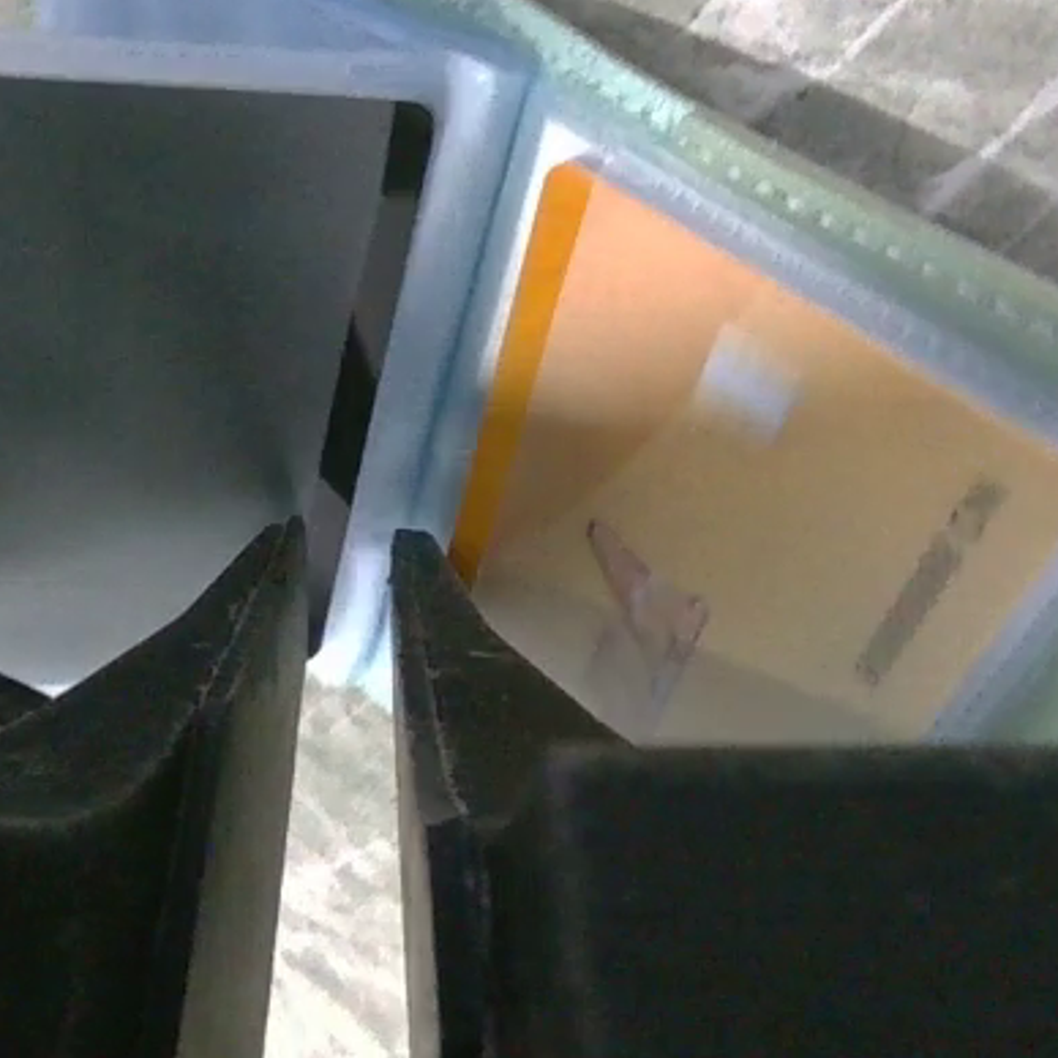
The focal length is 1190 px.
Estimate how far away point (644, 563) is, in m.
0.121
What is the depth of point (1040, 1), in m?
0.089
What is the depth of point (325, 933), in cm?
21.7
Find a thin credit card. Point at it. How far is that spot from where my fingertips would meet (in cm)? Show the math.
Where the fingertips would meet: at (343, 550), depth ≈ 14.9 cm
Thin credit card: at (764, 527), depth ≈ 11.0 cm
Ahead = object depth - fingertip depth = 11.0 - 14.9 = -3.9 cm
Right of the fingertips ≈ 4.1 cm
Down from the fingertips ≈ -0.7 cm
Distance = √(ahead² + right² + down²) = √((-3.9)² + 4.1² + (-0.7)²) = 5.7 cm
